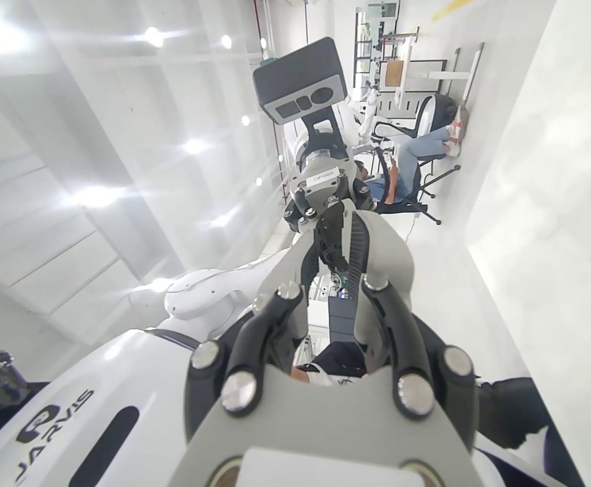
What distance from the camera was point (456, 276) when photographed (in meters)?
1.94

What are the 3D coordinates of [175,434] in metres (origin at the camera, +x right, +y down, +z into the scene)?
(-0.140, 0.229, 0.322)

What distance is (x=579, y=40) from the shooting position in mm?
202

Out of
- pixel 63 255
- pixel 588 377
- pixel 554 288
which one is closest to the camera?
pixel 588 377

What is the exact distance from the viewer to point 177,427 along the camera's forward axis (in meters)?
0.33

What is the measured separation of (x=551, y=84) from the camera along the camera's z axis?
0.794 feet

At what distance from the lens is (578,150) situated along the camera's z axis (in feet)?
0.66

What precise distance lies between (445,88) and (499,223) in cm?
320.8

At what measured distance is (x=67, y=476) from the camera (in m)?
0.28

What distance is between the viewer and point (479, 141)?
1662 mm

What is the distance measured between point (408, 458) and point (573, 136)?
1.210 feet

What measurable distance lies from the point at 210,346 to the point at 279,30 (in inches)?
311.38

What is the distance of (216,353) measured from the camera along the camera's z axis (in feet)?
0.25

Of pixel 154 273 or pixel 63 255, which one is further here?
pixel 154 273

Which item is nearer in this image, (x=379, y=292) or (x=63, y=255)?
(x=379, y=292)

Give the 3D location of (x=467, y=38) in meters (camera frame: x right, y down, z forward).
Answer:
(1.784, -2.136, 2.018)

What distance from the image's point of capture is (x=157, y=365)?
36.8 centimetres

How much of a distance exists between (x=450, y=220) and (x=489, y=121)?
0.95 m

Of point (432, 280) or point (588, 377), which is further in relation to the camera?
point (432, 280)

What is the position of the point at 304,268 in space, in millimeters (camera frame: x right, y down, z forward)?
(5, 11, 107)

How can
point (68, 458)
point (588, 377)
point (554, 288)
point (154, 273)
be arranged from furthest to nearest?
point (154, 273) > point (68, 458) > point (554, 288) > point (588, 377)

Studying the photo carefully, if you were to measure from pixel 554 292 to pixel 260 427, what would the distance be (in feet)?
1.13

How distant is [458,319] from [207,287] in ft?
7.02
